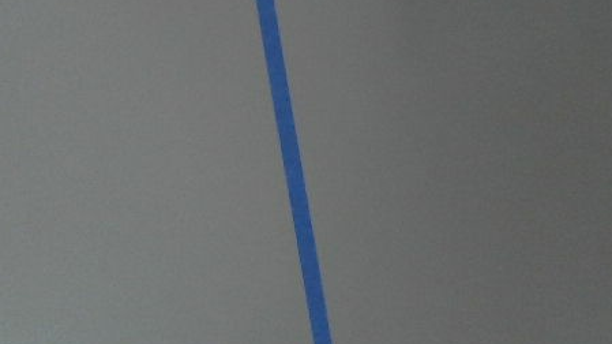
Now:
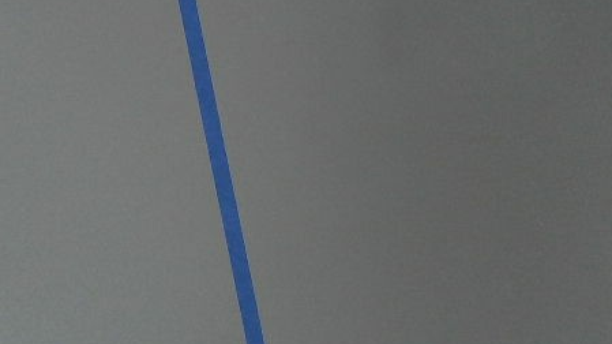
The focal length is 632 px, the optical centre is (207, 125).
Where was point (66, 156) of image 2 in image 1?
[128, 113]
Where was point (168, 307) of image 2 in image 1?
[230, 272]
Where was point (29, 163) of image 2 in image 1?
[91, 119]
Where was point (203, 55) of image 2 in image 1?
[273, 9]
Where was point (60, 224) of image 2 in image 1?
[121, 183]
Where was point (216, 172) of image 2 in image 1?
[283, 133]
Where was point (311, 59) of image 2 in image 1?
[388, 15]
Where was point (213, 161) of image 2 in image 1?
[281, 121]
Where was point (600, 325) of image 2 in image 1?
out of view
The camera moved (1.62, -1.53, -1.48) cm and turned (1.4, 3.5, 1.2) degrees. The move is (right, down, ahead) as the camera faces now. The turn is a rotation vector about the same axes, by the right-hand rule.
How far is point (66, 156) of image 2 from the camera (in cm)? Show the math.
Same point in image 1: (128, 113)
Lens distortion: small
Corrected for the turn = (128, 113) rotated by (-1.4, -3.5, -1.2) degrees = (88, 130)
Disparity in y = 130 - 156 = -26 px
Pixels from centre = 130 - 125 = 5 px
Depth = (focal length * move down - pixels from centre * move ahead) / disparity = (632 * (-1.53) - 5 * (-1.48)) / (-26) = (-966.96 - (-7.4)) / (-26) = -959.56 / (-26) = 36.9 cm
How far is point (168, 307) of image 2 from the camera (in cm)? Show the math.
Same point in image 1: (230, 272)
Lens distortion: small
Corrected for the turn = (230, 272) rotated by (-1.4, -3.5, -1.2) degrees = (195, 288)
Disparity in x = 195 - 168 = 27 px
Pixels from centre = 195 - 207 = -12 px
Depth = (focal length * move right - pixels from centre * move ahead) / disparity = (632 * 1.62 - (-12) * (-1.48)) / 27 = (1023.84 - 17.76) / 27 = 1006.08 / 27 = 37.3 cm
